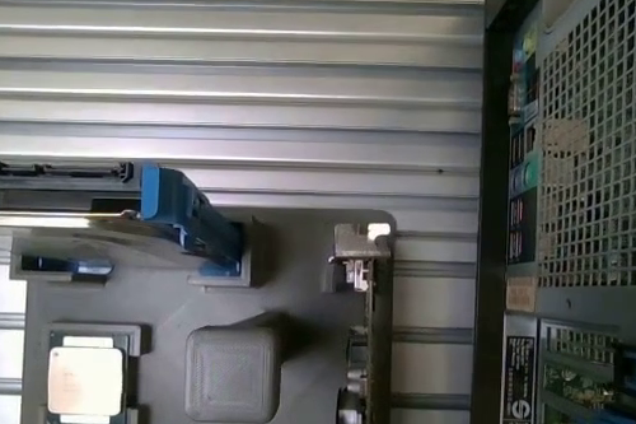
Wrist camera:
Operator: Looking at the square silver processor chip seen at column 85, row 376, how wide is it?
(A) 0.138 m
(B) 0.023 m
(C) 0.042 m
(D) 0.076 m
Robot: C
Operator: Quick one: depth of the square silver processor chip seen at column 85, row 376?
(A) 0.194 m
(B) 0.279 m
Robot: B
